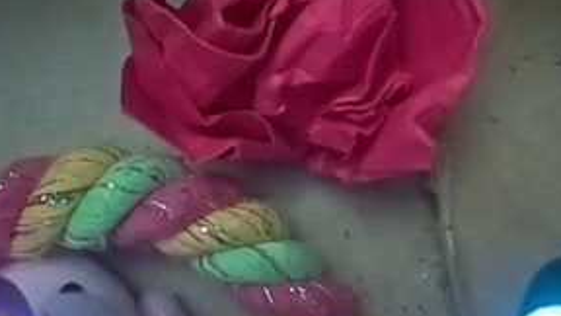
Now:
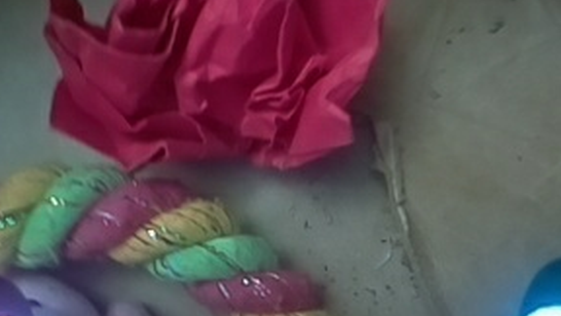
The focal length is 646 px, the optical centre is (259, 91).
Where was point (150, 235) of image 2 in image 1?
[203, 231]
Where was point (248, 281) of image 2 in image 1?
[294, 290]
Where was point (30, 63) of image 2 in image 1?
[86, 33]
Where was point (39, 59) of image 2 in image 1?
[98, 30]
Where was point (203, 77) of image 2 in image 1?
[288, 80]
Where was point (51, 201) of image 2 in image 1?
[107, 185]
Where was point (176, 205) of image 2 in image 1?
[231, 204]
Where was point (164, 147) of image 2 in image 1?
[235, 146]
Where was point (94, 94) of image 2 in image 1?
[170, 82]
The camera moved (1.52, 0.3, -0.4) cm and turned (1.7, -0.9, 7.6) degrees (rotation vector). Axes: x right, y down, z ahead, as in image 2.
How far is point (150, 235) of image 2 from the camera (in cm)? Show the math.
Same point in image 1: (203, 231)
Lens distortion: small
With the camera's turn undone = (203, 231) rotated by (-1.7, 0.9, -7.6) degrees = (233, 257)
Shift in x = 233 − 150 = 83 px
Pixels from centre = 233 − 259 = -26 px
Depth = (focal length × move right − pixels from centre × move ahead) ÷ shift = (646 × 1.52 − (-26) × (-0.4)) ÷ 83 = (981.92 − 10.4) ÷ 83 = 971.52 ÷ 83 = 11.7 cm
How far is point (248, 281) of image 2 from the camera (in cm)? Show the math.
Same point in image 1: (294, 290)
Lens distortion: small
With the camera's turn undone = (294, 290) rotated by (-1.7, 0.9, -7.6) degrees = (332, 304)
Shift in x = 332 − 248 = 84 px
Pixels from centre = 332 − 259 = 73 px
Depth = (focal length × move right − pixels from centre × move ahead) ÷ shift = (646 × 1.52 − 73 × (-0.4)) ÷ 84 = (981.92 − (-29.2)) ÷ 84 = 1011.12 ÷ 84 = 12.0 cm
